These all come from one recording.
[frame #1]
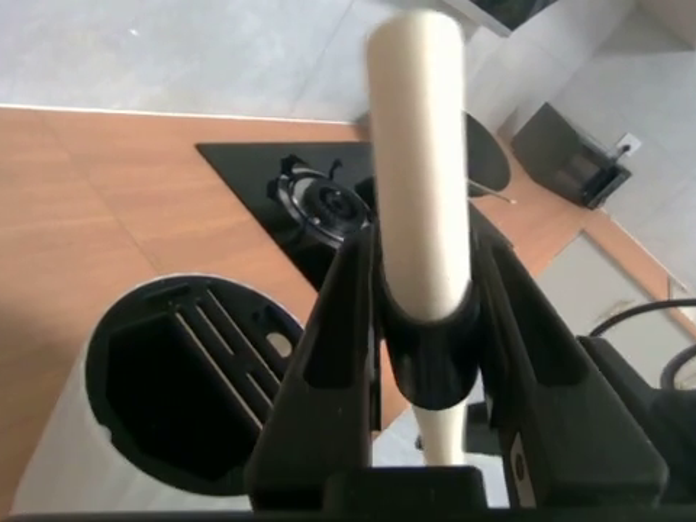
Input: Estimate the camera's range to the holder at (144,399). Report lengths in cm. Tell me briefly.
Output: The depth is 24.5 cm.
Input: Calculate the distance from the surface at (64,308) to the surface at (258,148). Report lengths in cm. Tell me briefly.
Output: 42.1 cm
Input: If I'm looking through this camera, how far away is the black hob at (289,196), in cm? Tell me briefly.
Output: Its depth is about 71.0 cm.
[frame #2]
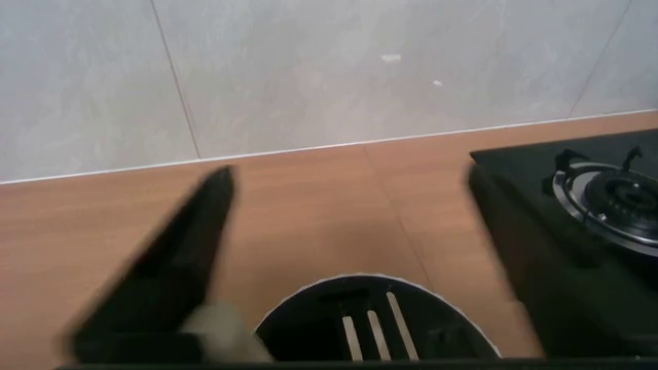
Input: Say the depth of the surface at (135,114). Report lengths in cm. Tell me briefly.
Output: The depth is 56.7 cm.
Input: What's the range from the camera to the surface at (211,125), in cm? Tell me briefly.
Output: Somewhere near 61.3 cm.
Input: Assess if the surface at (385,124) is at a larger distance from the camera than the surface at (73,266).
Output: Yes
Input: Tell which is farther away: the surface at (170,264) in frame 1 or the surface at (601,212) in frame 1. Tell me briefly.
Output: The surface at (601,212) in frame 1 sits farther back.
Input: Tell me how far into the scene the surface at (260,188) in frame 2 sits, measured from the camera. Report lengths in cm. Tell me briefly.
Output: Roughly 56.9 cm.
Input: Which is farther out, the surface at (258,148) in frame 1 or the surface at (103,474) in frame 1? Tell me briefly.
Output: The surface at (258,148) in frame 1.
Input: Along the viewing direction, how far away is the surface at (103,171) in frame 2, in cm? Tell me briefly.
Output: Estimated at 61.7 cm.
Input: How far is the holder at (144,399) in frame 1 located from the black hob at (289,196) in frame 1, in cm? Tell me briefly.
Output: Looks like 49.3 cm.
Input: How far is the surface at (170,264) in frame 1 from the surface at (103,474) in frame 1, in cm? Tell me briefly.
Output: The distance is about 37.5 cm.
